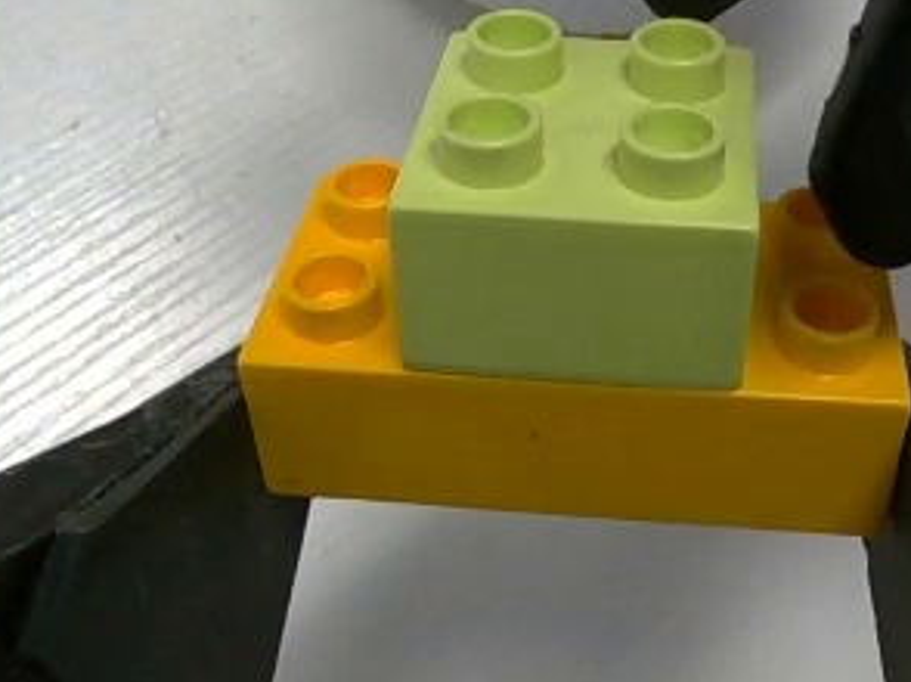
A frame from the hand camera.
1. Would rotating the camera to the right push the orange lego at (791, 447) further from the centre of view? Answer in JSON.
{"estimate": "no"}
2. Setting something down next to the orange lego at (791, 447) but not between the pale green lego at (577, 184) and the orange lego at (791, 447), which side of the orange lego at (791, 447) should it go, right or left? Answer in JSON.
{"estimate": "right"}
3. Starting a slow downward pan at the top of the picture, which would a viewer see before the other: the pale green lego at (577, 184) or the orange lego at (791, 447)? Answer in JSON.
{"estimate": "the pale green lego"}
